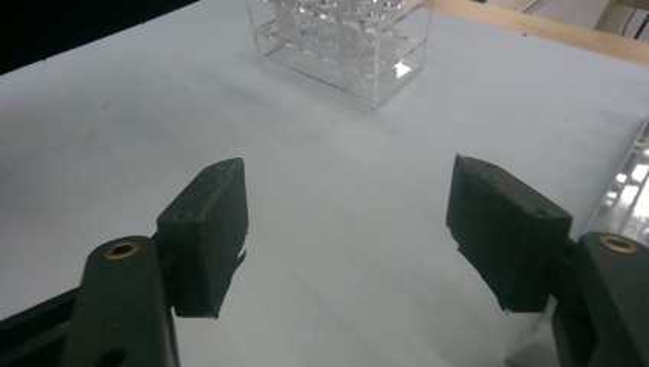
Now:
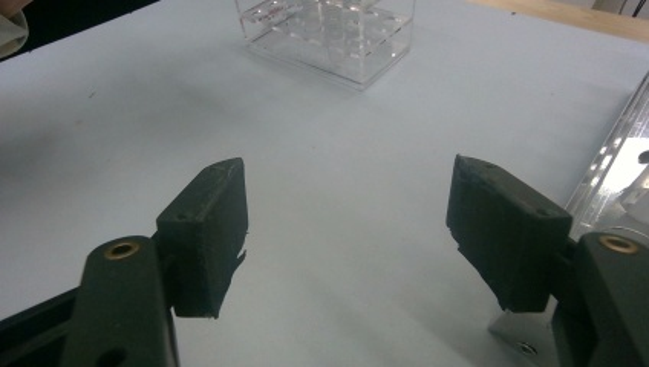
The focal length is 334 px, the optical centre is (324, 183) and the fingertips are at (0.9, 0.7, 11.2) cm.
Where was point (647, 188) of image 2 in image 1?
out of view
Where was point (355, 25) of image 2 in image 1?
[370, 44]
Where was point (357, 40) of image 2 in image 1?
[372, 60]
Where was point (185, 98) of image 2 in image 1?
[197, 111]
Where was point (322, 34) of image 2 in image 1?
[336, 52]
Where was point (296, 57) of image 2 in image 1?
[308, 73]
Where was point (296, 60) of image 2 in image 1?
[308, 76]
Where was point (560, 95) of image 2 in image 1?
[573, 120]
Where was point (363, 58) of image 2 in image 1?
[378, 78]
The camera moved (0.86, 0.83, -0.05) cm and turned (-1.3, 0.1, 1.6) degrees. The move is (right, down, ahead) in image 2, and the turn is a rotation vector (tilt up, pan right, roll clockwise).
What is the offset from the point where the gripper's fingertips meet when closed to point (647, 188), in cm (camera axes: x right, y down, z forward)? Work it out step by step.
In image 1: out of view, so can't triangulate
Depth: about 13.8 cm
Right of the camera: about 13.5 cm
Down from the camera: about 0.2 cm
From the fingertips = (right, down, depth) - fingertips = (13.5, 0.2, 13.8) - (0.9, 0.7, 11.2) = (12.6, -0.5, 2.6) cm
Is that point where the fingertips would close? no
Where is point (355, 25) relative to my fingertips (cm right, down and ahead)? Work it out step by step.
In image 1: (370, 44)
Lens distortion: small
With the camera's turn undone = (370, 44) rotated by (1.3, -0.1, -1.6) degrees = (366, 34)
Shift in x = 366 - 355 = 11 px
Pixels from centre = 366 - 324 = 42 px
Depth = (focal length * move right - pixels from centre * move ahead) / shift = (334 * 0.86 - 42 * (-0.05)) / 11 = (287.24 - (-2.1)) / 11 = 289.34 / 11 = 26.3 cm
Right of the camera = (x - centre x) * depth / focal length = (355 - 324) * 26.3 / 334 = 2.4 cm
Down from the camera = (y - centre y) * depth / focal length = (25 - 183) * 26.3 / 334 = -12.4 cm
From the fingertips = (right, down, depth) - fingertips = (2.4, -12.4, 26.3) - (0.9, 0.7, 11.2) = (1.5, -13.1, 15.1) cm
Is that point where the fingertips would close? no
